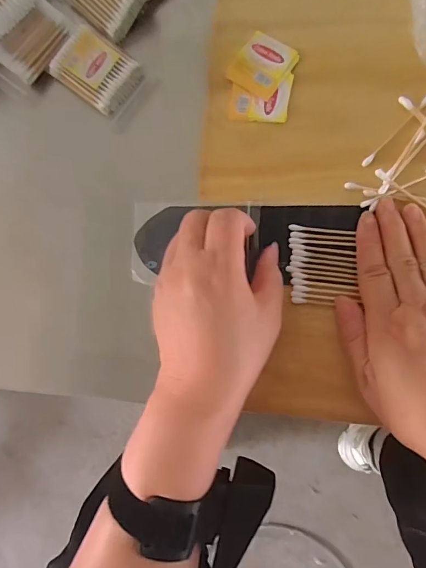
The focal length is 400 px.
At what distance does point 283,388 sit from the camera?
0.30 meters

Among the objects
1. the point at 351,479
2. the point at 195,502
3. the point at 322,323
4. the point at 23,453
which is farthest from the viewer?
the point at 23,453

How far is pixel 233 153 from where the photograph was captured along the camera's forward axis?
1.014ft

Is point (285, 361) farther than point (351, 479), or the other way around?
point (351, 479)

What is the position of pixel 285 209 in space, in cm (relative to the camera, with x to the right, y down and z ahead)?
(5.6, -5.7, 30.5)

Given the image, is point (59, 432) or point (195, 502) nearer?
point (195, 502)

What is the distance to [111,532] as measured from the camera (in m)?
0.24

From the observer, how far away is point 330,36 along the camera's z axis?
1.021ft

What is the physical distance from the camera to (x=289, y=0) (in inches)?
12.47

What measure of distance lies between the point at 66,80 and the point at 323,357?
343mm

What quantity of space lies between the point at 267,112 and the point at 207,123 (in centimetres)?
4.7

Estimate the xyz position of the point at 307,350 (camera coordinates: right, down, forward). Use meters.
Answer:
(0.070, 0.050, 0.296)

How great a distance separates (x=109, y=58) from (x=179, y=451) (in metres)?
0.35

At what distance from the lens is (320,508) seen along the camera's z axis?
77.9 centimetres

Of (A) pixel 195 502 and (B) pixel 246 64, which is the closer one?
(A) pixel 195 502

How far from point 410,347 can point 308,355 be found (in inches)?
2.84

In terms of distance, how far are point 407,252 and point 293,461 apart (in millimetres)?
620

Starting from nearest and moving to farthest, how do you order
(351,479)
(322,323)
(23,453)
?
(322,323) < (351,479) < (23,453)

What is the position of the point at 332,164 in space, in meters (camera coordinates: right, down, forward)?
(0.092, -0.091, 0.304)

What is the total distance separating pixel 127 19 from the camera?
0.37 metres

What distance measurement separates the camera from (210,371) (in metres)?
0.23

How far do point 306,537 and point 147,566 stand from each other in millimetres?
649

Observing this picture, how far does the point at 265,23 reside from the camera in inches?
12.46
